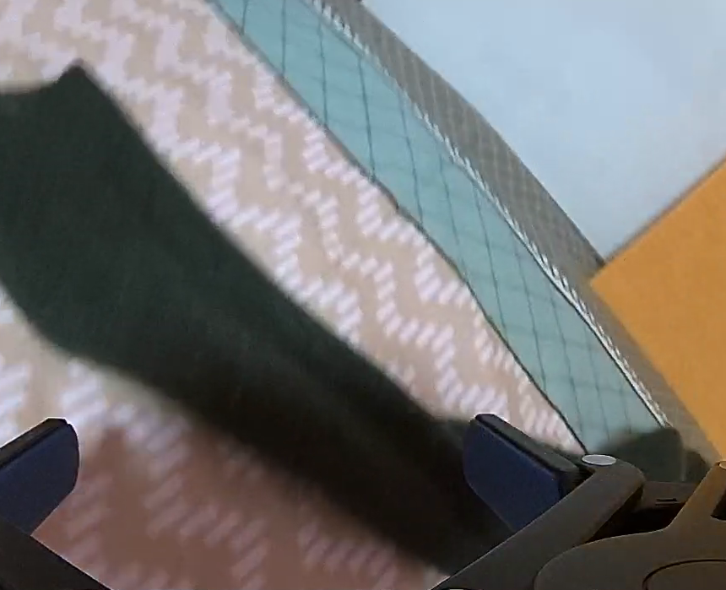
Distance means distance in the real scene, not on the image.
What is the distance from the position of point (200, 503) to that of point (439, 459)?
0.106 metres

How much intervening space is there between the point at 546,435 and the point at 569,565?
24.6 centimetres

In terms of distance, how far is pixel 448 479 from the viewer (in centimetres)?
24.9

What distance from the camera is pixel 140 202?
0.220 m

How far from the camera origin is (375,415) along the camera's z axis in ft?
0.794

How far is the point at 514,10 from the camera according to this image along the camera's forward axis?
15.92 inches

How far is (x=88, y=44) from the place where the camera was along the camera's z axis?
0.254 m

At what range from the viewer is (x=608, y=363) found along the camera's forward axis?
373 millimetres

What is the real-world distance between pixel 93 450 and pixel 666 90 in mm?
400

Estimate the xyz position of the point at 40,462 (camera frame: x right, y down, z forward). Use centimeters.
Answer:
(-6.4, 3.5, 11.1)

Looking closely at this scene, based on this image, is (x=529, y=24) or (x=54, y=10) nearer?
(x=54, y=10)

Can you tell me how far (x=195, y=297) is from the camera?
0.212m

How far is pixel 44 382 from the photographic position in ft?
0.561

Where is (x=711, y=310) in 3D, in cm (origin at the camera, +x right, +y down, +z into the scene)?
(24.5, 1.2, 39.2)

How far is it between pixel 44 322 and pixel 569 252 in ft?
1.131

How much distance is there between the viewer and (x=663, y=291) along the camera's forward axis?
40.5 cm

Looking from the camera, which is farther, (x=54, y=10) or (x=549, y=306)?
(x=549, y=306)

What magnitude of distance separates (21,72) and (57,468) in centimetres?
18.6

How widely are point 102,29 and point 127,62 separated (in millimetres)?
24

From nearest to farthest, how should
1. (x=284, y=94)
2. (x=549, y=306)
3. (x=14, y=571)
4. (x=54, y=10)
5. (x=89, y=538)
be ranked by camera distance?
1. (x=14, y=571)
2. (x=89, y=538)
3. (x=54, y=10)
4. (x=284, y=94)
5. (x=549, y=306)

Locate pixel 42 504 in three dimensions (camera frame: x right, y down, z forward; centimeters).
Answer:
(-6.4, 4.4, 11.2)

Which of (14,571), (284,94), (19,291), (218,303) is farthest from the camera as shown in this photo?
(284,94)

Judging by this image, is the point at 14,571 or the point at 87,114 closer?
the point at 14,571
